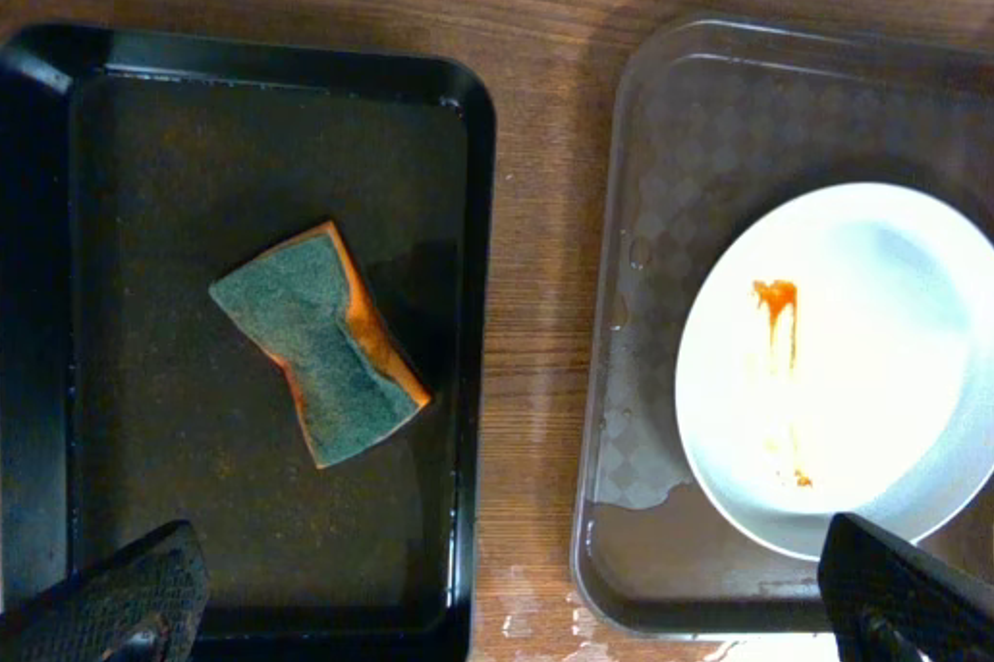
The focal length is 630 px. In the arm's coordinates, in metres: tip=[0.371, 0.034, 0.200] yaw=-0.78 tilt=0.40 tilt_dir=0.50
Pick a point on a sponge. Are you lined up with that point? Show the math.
Sponge: pixel (294, 298)
Where the gripper would land: (463, 374)
Offset right in the image: about -0.071 m
Offset up in the image: about 0.034 m
Image right, in the arm's axes = (cos(yaw), sin(yaw)) = (cos(-0.78), sin(-0.78)) = (0.711, -0.703)
Image up, in the arm's axes = (-sin(yaw), cos(yaw)) = (0.703, 0.711)
Move = offset right * image right + offset up * image up = -0.071 * (0.711, -0.703) + 0.034 * (0.703, 0.711) = (-0.027, 0.074) m
Goal = tip + move = (0.371, 0.034) + (-0.027, 0.074) = (0.344, 0.108) m
Distance to move = sqrt((-0.027)^2 + 0.074^2) = 0.079 m
Lined up (within 0.02 m)? 0.079 >= 0.02, so no
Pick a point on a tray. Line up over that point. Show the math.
Tray: pixel (182, 147)
Where the gripper would land: (463, 374)
Offset right in the image: about -0.123 m
Offset up in the image: about 0.100 m
Image right, in the arm's axes = (cos(yaw), sin(yaw)) = (cos(-0.78), sin(-0.78)) = (0.711, -0.703)
Image up, in the arm's axes = (-sin(yaw), cos(yaw)) = (0.703, 0.711)
Move = offset right * image right + offset up * image up = -0.123 * (0.711, -0.703) + 0.100 * (0.703, 0.711) = (-0.017, 0.158) m
Goal = tip + move = (0.371, 0.034) + (-0.017, 0.158) = (0.354, 0.192) m
Distance to move = sqrt((-0.017)^2 + 0.158^2) = 0.159 m
Lined up to begin with (within 0.02 m)? 0.159 >= 0.02, so no
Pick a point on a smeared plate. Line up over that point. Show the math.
Smeared plate: pixel (848, 404)
Where the gripper would land: (463, 374)
Offset right in the image: about 0.203 m
Offset up in the image: about -0.020 m
Image right, in the arm's axes = (cos(yaw), sin(yaw)) = (cos(-0.78), sin(-0.78)) = (0.711, -0.703)
Image up, in the arm's axes = (-sin(yaw), cos(yaw)) = (0.703, 0.711)
Move = offset right * image right + offset up * image up = 0.203 * (0.711, -0.703) + (-0.020) * (0.703, 0.711) = (0.130, -0.157) m
Goal = tip + move = (0.371, 0.034) + (0.130, -0.157) = (0.501, -0.123) m
Distance to move = sqrt(0.130^2 + (-0.157)^2) = 0.204 m
Lined up to begin with (within 0.02 m)? 0.204 >= 0.02, so no
